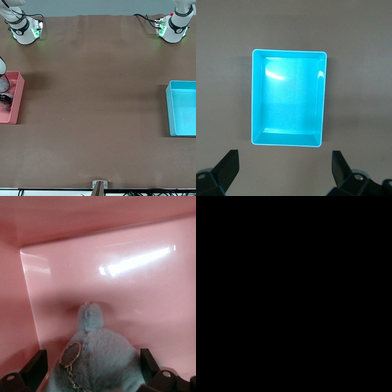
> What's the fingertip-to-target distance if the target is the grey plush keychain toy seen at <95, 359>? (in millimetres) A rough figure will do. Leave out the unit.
25
